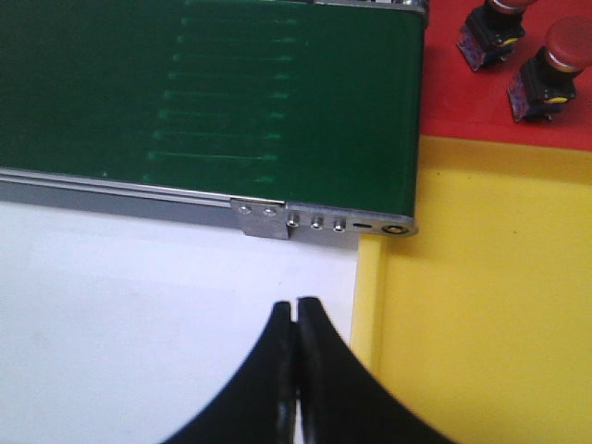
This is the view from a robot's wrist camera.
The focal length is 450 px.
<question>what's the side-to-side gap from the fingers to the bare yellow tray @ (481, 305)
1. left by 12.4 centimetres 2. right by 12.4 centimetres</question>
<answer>2. right by 12.4 centimetres</answer>
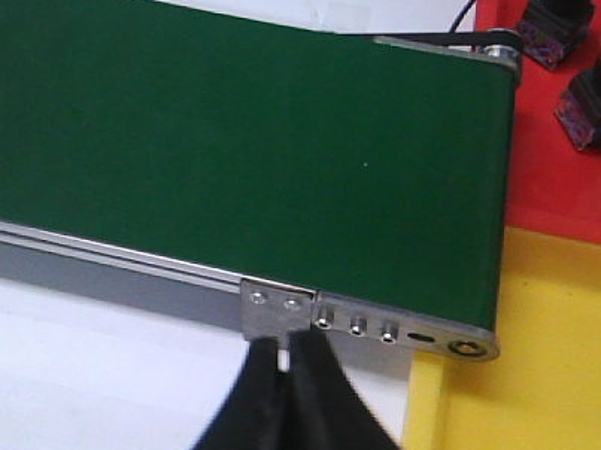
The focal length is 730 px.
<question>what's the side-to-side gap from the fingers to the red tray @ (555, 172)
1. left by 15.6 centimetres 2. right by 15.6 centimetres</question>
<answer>2. right by 15.6 centimetres</answer>
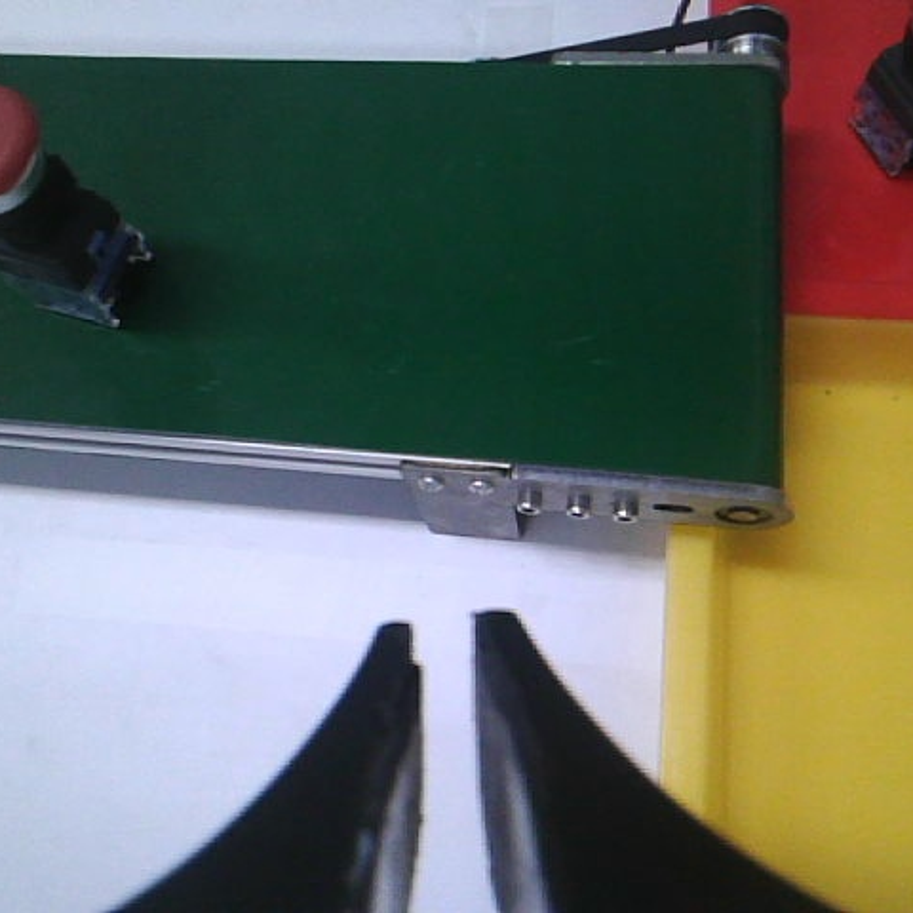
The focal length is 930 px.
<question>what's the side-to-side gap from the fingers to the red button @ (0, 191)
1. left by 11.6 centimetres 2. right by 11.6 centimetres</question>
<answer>1. left by 11.6 centimetres</answer>
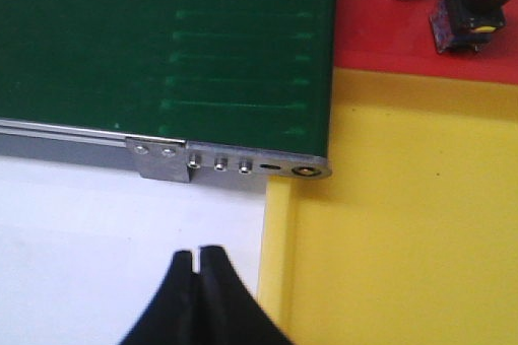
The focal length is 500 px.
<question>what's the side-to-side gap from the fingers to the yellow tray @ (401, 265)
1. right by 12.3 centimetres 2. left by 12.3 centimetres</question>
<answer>1. right by 12.3 centimetres</answer>
